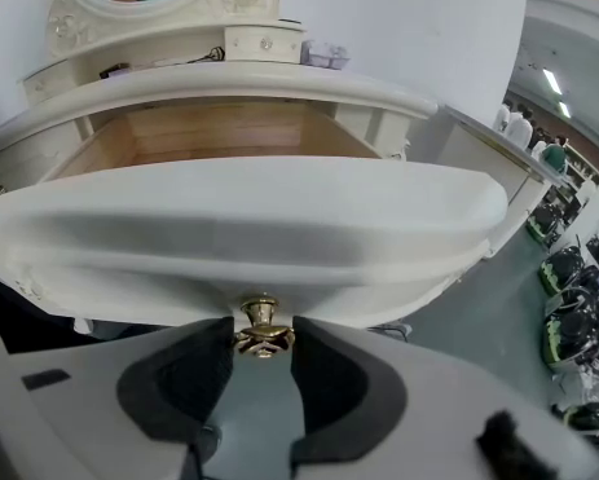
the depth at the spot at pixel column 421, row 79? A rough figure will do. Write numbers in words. fifty-nine centimetres
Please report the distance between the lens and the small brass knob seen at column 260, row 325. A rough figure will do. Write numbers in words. ten centimetres
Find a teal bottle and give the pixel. no teal bottle in this image
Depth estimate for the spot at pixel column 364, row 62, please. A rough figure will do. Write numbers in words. fifty centimetres
